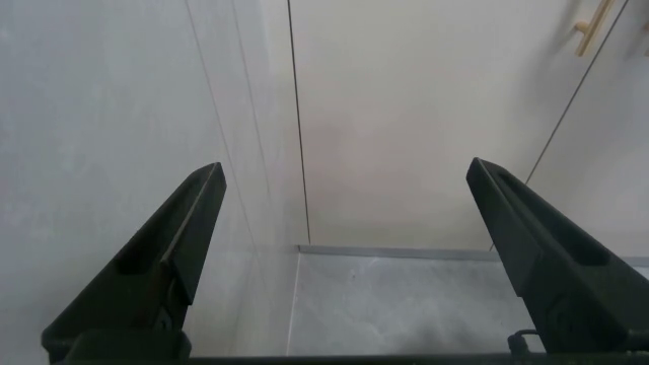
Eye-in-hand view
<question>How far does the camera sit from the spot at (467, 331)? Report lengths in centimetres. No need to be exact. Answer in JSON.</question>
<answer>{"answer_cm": 70}</answer>
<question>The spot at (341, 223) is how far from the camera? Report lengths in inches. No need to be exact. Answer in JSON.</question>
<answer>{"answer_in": 27}</answer>
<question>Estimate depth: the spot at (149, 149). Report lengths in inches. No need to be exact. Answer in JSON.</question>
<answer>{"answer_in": 7}</answer>
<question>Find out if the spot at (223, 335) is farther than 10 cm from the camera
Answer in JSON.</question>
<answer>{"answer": true}</answer>
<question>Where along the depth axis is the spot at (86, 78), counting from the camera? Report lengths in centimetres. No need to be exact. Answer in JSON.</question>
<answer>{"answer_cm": 13}</answer>
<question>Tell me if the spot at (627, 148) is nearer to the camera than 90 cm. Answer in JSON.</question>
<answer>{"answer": true}</answer>
